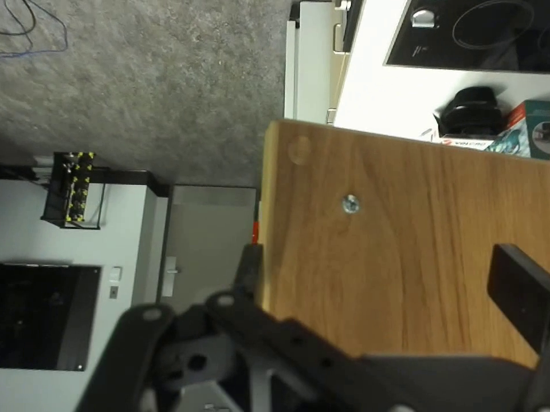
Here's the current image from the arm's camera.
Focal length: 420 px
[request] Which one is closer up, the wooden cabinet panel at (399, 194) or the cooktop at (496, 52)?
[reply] wooden cabinet panel
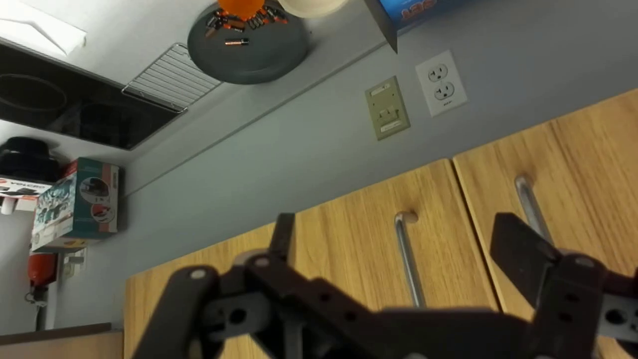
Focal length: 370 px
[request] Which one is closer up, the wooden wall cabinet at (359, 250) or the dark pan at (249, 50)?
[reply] wooden wall cabinet
